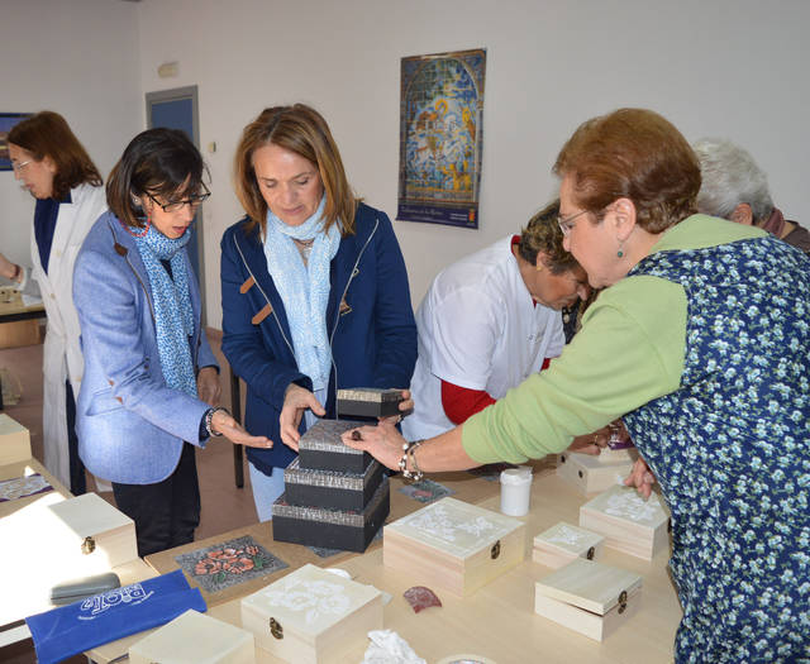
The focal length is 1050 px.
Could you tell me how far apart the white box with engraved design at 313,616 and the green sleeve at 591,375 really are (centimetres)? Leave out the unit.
64

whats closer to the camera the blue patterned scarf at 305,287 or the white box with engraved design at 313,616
white box with engraved design

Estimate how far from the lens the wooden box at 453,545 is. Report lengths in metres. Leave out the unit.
2.04

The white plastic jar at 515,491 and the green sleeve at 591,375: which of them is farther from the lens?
white plastic jar

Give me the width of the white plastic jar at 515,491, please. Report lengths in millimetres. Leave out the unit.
64

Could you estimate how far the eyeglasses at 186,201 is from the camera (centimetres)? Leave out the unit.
242

